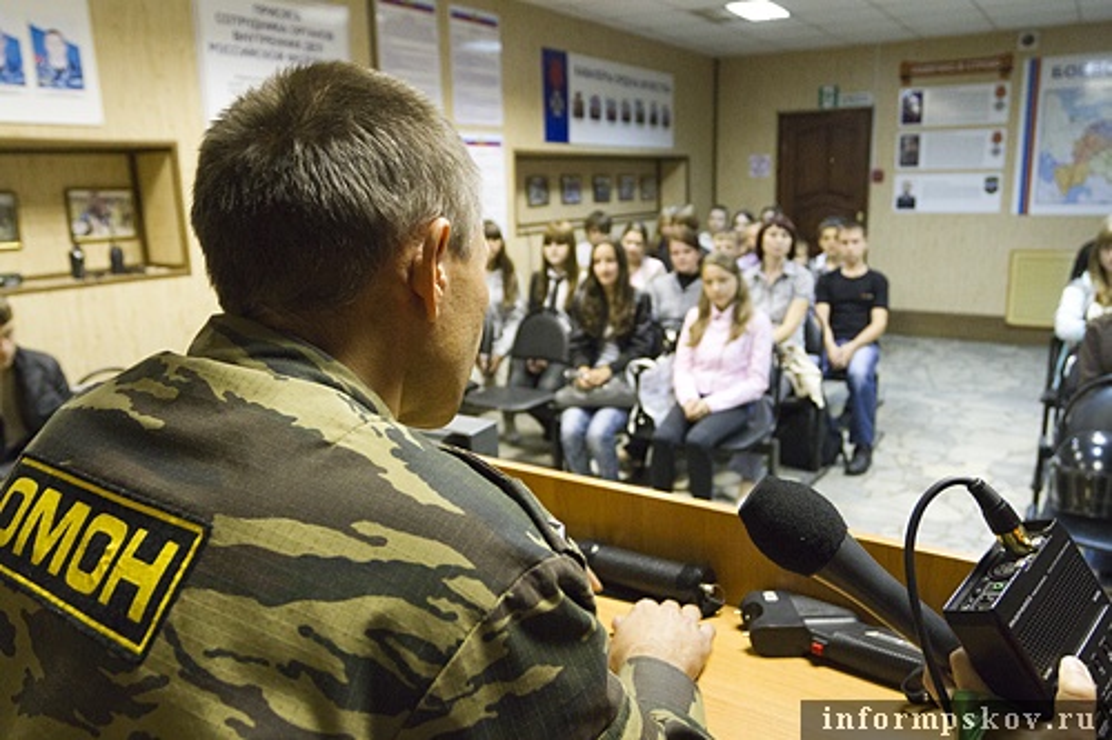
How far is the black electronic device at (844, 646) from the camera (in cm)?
125.5
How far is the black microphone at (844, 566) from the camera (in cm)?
89.6
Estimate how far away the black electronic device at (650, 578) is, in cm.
142.0
